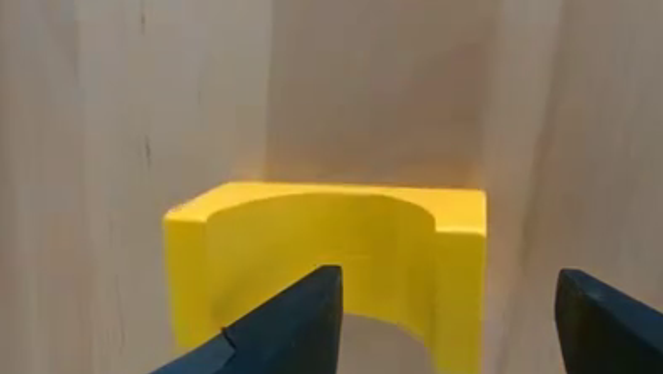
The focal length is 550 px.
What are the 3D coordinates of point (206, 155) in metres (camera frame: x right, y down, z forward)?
(-0.030, -0.008, 0.140)

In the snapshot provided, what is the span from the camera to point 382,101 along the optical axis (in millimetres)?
126

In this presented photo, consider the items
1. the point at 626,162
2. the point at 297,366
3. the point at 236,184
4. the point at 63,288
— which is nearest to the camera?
the point at 297,366

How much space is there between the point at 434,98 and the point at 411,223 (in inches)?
1.19

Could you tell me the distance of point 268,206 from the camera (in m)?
0.118

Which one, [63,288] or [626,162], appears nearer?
[626,162]

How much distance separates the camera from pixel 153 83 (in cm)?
14.1

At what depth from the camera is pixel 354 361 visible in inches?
5.51

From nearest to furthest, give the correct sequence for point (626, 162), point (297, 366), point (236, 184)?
1. point (297, 366)
2. point (626, 162)
3. point (236, 184)

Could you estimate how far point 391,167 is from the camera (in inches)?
5.00

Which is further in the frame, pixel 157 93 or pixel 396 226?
pixel 157 93

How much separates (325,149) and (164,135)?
4.2cm

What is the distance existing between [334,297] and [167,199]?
6.9 centimetres

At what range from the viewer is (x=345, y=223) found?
11.9 cm

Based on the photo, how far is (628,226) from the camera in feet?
0.376

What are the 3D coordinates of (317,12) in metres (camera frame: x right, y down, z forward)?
(-0.003, -0.040, 0.126)

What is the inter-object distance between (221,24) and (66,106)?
48mm

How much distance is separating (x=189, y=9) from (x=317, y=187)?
0.053 meters

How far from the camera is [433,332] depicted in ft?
0.343

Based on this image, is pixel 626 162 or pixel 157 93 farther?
pixel 157 93

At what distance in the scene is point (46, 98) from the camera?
150mm

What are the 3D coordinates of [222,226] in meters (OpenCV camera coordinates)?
(-0.021, 0.008, 0.113)
